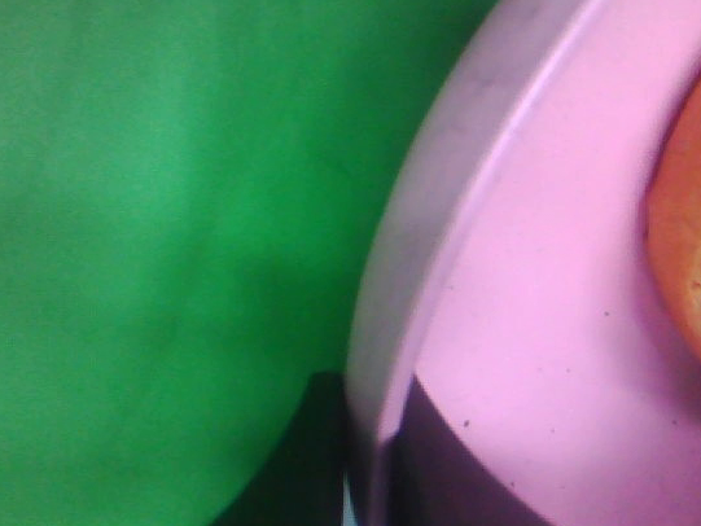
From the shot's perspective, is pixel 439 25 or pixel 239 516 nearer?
pixel 239 516

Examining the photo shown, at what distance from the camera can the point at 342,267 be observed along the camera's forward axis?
22.9 centimetres

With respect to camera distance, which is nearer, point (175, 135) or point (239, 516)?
point (239, 516)

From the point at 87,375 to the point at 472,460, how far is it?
139 mm

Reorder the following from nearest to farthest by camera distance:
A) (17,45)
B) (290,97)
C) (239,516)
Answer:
1. (239,516)
2. (17,45)
3. (290,97)

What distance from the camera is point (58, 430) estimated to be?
192mm

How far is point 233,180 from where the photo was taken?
7.72 inches

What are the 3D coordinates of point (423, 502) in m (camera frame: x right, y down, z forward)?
(0.009, 0.028, 0.078)

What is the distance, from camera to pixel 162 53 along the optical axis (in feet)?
0.564

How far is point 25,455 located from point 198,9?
0.135 m

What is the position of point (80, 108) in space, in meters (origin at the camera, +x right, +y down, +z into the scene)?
(-0.069, -0.040, 0.167)

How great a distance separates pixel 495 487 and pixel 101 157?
137 mm

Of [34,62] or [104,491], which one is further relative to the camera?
[104,491]

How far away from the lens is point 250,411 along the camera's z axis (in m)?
0.228

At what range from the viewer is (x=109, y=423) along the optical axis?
0.200 meters

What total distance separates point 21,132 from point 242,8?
6.8 cm

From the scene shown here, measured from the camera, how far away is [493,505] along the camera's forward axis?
0.251ft

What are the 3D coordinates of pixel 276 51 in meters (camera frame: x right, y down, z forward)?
(-0.022, -0.063, 0.192)

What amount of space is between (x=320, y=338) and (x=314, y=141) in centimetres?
7.1

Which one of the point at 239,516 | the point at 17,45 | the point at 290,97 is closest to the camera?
the point at 239,516

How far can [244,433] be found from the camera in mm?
229

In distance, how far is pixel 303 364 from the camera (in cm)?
23.4

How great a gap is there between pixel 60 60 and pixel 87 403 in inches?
3.85
